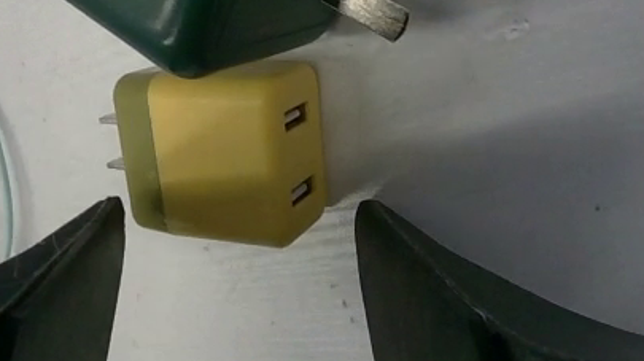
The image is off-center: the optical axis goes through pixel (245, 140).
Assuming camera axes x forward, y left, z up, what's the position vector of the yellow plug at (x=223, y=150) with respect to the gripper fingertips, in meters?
[-0.013, 0.003, 0.016]
